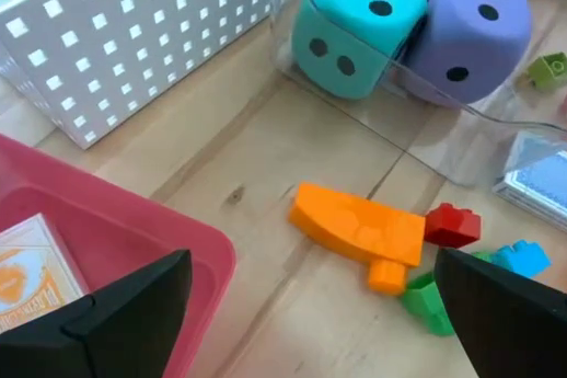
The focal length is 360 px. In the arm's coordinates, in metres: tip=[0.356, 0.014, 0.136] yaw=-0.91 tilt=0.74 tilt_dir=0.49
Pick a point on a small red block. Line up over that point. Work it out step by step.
Small red block: pixel (451, 224)
Going straight down, the gripper lands at: (266, 307)
Offset right in the image ≈ 0.132 m
Offset up in the image ≈ 0.057 m
Image right, in the arm's axes = (cos(yaw), sin(yaw)) = (cos(-0.91), sin(-0.91)) = (0.614, -0.790)
Image up, in the arm's axes = (-sin(yaw), cos(yaw)) = (0.790, 0.614)
Move = offset right * image right + offset up * image up = 0.132 * (0.614, -0.790) + 0.057 * (0.790, 0.614) = (0.126, -0.069) m
Target = tip + move = (0.356, 0.014) + (0.126, -0.069) = (0.482, -0.055) m
Length of the move = sqrt(0.126^2 + (-0.069)^2) = 0.144 m
Lined up already (within 0.02 m)? 0.144 >= 0.02, so no
